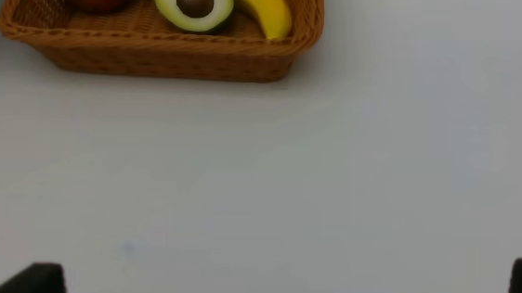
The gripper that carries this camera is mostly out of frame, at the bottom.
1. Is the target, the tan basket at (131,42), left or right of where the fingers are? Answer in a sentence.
Relative to the gripper, the tan basket at (131,42) is on the left.
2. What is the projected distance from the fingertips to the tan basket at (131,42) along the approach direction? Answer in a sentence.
The axial distance from the jaws to the tan basket at (131,42) is 0.386 meters.
